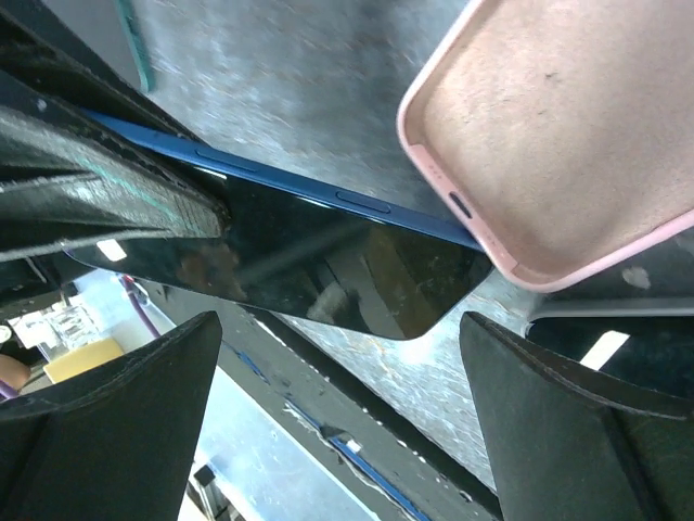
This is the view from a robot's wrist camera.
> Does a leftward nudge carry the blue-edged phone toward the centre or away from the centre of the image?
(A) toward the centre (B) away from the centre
B
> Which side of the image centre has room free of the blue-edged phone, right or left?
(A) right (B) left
A
